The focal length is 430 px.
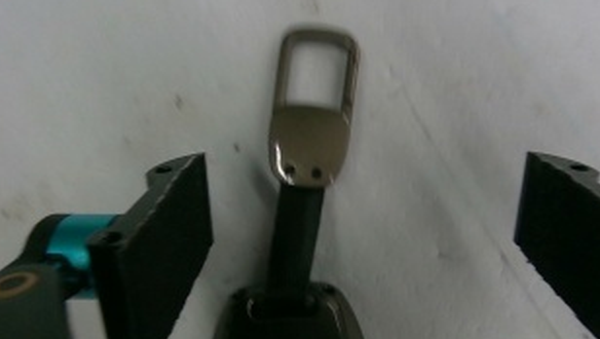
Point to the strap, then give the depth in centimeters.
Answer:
(297, 244), 10.3 centimeters

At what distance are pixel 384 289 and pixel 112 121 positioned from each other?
0.086m

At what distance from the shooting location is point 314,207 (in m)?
0.106

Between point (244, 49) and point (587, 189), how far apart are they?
86 millimetres

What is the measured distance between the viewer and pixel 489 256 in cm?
11.2

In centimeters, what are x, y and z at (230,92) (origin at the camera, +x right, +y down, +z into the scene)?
(-1.8, -2.1, 11.5)

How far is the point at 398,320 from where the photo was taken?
112 mm

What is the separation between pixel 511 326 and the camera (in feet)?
0.363

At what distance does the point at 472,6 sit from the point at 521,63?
0.021m

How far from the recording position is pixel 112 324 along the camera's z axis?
0.064 meters

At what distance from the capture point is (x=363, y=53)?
11.4 centimetres

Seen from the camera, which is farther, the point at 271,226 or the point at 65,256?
the point at 271,226

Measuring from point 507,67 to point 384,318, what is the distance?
76mm

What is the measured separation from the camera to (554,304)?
0.111 metres

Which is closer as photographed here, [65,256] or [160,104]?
[65,256]

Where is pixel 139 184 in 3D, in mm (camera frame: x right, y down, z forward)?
(-43, 4, 115)

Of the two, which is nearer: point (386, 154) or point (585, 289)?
point (585, 289)

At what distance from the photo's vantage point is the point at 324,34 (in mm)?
111
